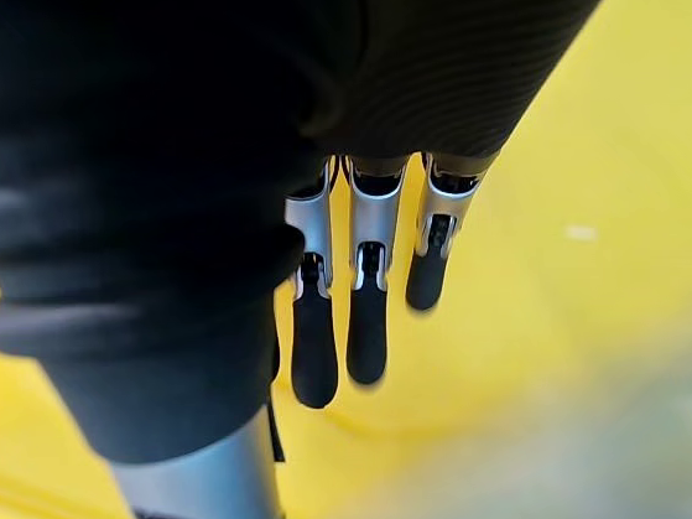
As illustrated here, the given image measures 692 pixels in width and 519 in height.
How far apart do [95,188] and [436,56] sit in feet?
0.16

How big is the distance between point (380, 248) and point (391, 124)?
0.06m

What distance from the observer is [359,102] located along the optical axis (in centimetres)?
6.4

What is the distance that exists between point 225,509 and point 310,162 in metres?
0.07

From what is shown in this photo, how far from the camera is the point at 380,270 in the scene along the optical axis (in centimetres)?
13.1

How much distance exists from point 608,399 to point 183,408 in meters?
0.22

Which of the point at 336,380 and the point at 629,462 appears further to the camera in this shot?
the point at 629,462

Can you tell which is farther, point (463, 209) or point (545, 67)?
point (463, 209)

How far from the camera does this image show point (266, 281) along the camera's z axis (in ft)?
0.20

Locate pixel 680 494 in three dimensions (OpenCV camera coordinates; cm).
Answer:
(17.0, 12.0, 18.2)

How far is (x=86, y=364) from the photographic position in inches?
2.10

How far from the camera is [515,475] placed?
7.65 inches

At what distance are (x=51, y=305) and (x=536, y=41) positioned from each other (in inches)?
3.09

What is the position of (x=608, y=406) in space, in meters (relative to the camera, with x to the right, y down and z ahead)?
(0.139, 0.078, 0.195)

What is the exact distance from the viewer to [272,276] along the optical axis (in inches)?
2.37

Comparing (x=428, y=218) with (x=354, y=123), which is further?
(x=428, y=218)

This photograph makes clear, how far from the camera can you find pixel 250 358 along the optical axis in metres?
0.06

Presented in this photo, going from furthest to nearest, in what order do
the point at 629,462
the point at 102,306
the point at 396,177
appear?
the point at 629,462 → the point at 396,177 → the point at 102,306

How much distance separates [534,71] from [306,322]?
0.314 ft

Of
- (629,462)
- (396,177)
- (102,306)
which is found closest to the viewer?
(102,306)

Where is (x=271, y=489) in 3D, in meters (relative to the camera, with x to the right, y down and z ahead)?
(-0.016, 0.050, 0.078)

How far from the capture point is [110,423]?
0.06m

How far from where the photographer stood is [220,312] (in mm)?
56
